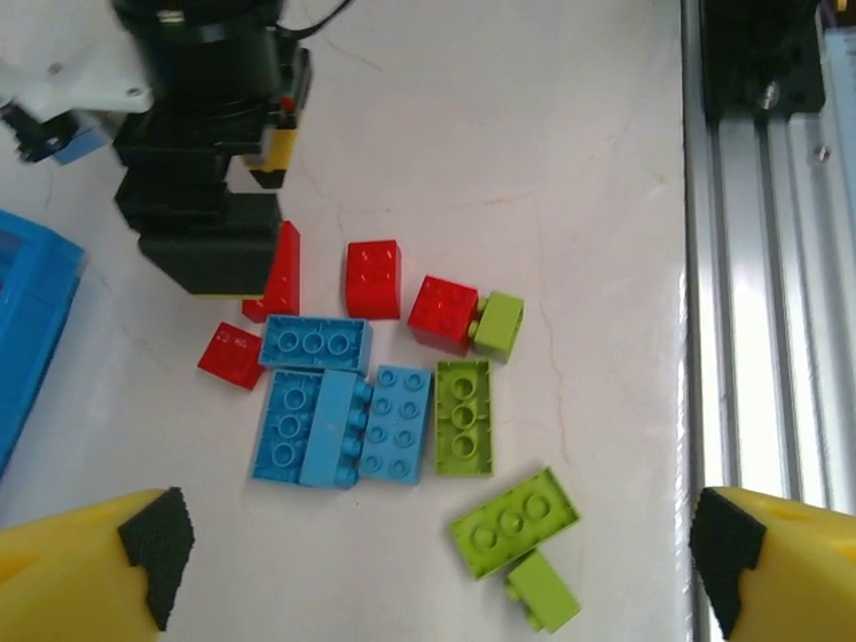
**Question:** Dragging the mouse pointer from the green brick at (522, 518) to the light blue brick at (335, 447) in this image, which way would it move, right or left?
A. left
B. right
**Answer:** A. left

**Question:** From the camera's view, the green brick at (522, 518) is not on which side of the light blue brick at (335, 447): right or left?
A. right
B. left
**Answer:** B. left

